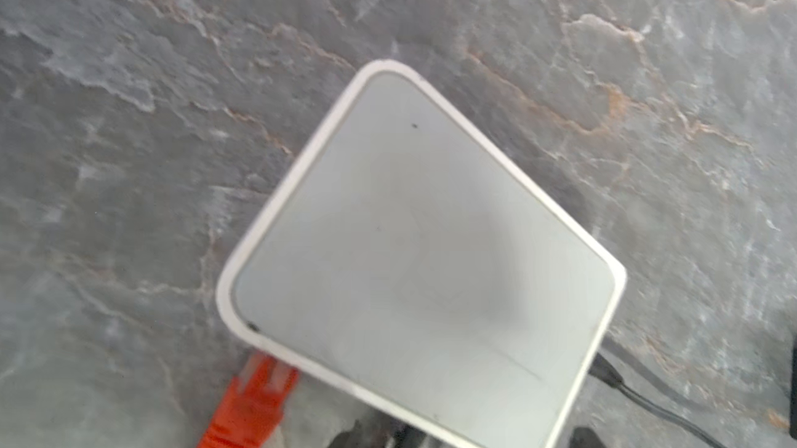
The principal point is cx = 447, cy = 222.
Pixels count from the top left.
Q1. Relative to the camera, where is the red plug? Axes are x forward, y left, z up; units are centimetres.
A1. (9.9, 4.9, -4.1)

Q2. Tell me the coordinates of the white switch in the camera's frame of reference, where the axes are x forward, y left, z up, in centimetres.
A2. (11.1, 0.9, -1.2)

